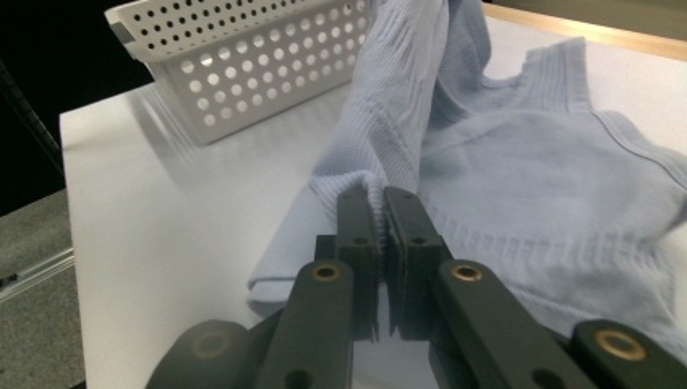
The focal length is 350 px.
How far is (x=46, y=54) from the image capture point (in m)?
1.044

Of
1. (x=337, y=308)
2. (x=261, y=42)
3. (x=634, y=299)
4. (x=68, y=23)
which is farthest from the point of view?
(x=68, y=23)

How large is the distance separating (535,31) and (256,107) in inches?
12.70

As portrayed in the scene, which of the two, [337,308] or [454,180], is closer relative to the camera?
[337,308]

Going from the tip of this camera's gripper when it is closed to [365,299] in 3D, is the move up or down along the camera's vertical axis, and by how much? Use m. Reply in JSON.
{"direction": "down", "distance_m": 0.017}

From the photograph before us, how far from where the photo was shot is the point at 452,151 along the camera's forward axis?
0.242m

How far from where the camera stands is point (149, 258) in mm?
226

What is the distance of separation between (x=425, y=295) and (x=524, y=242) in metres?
0.128

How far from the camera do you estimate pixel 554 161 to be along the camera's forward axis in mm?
215

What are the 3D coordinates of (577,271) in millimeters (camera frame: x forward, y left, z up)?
(159, -107, -35)

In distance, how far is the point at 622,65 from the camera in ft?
1.045

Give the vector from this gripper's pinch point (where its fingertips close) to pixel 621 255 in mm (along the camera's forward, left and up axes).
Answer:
(44, -116, -21)

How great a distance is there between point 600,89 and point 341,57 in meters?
0.228

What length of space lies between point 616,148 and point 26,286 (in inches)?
65.05

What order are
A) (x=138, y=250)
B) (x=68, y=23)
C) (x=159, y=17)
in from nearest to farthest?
(x=138, y=250)
(x=159, y=17)
(x=68, y=23)

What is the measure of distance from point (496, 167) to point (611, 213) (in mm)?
67

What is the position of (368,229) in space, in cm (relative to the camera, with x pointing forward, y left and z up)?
(8.7, -0.6, -0.9)

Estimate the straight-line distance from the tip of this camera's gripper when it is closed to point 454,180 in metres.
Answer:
0.130

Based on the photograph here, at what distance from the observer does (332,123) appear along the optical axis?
1.017ft

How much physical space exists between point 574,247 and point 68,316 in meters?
1.398

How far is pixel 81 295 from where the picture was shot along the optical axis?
21.2 centimetres

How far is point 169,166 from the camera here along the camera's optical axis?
297 mm

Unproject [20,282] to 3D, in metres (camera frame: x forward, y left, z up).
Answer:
(1.232, 1.136, -0.313)

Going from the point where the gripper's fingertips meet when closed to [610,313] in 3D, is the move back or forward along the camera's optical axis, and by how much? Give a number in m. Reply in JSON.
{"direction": "forward", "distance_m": 0.026}

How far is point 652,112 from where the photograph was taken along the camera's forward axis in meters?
0.267

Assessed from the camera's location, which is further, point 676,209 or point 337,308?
point 676,209
